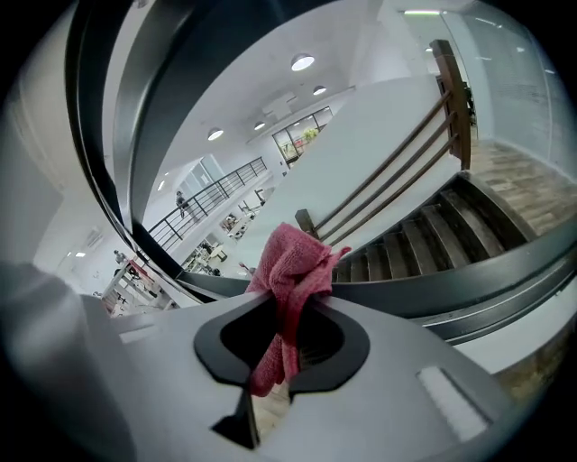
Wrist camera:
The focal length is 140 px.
**Determine whether point (343, 261) is positioned at a distance of less than 14ft from the camera. Write 1 for yes and 0 for no.**
1

**Which is closer: point (368, 130), point (199, 224)?**
Point (368, 130)

**Calculate the distance from point (368, 130) to point (382, 274).**
About 4.4ft

**point (382, 274) or point (328, 213) nearer to camera**
Point (382, 274)

**For this image, is point (296, 189) less than 3ft away from the camera? Write 1 for yes and 0 for no.**
0

**For this image, determine the depth of point (239, 189).**
About 17.6ft

